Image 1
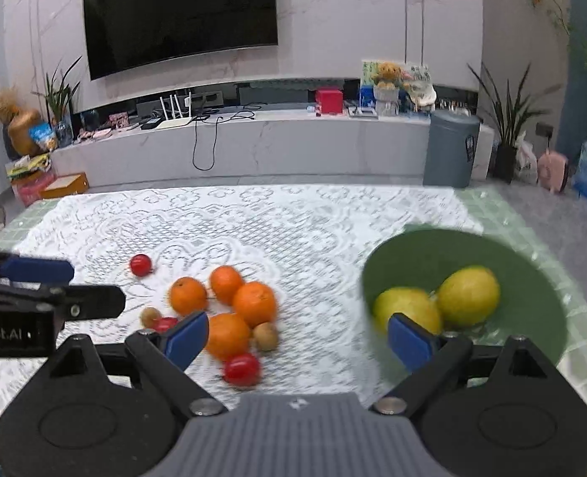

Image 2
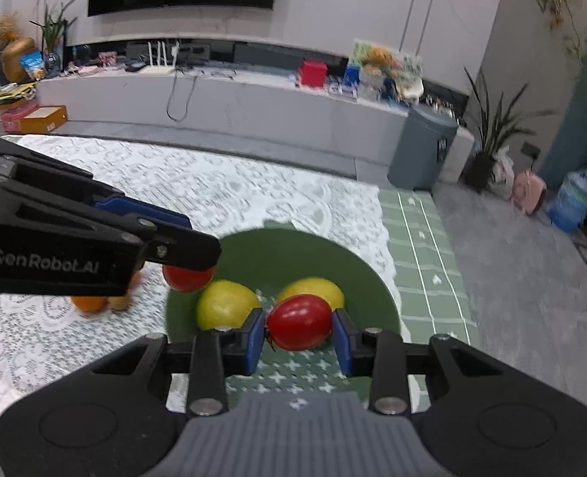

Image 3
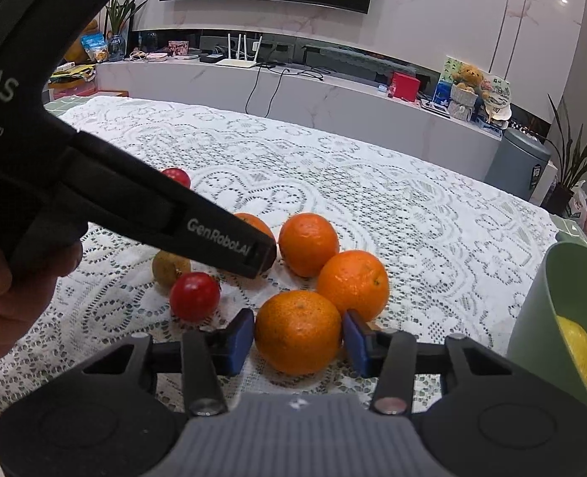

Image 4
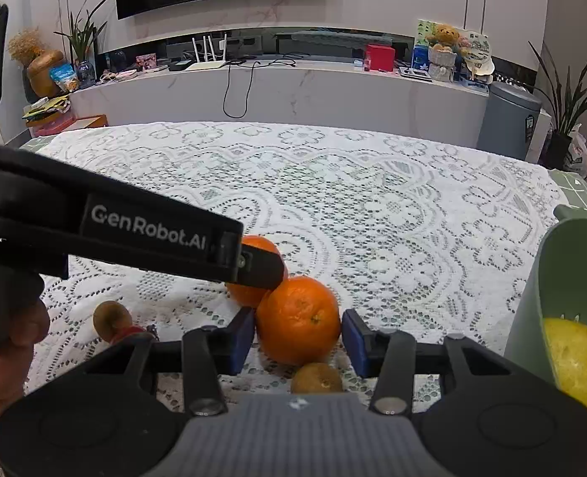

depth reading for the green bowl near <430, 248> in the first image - 12 inches
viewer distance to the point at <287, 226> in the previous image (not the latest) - 8 inches
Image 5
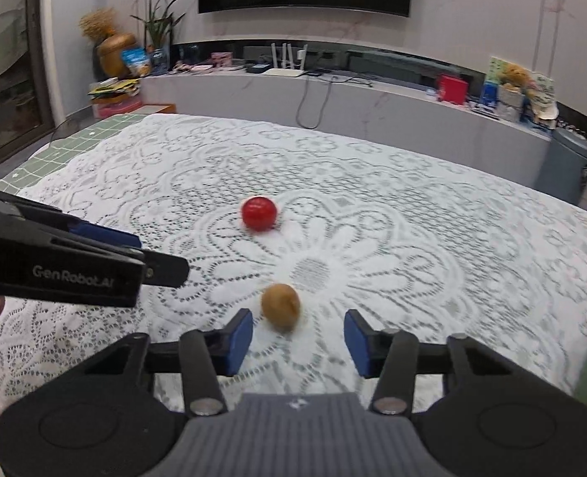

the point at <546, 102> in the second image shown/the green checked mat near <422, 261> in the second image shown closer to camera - The green checked mat near <422, 261> in the second image shown
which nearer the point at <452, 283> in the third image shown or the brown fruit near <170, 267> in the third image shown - The brown fruit near <170, 267> in the third image shown
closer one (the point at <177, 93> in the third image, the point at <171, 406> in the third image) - The point at <171, 406> in the third image
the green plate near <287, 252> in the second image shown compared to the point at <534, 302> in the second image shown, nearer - The green plate near <287, 252> in the second image shown
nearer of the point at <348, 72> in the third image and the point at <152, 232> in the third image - The point at <152, 232> in the third image
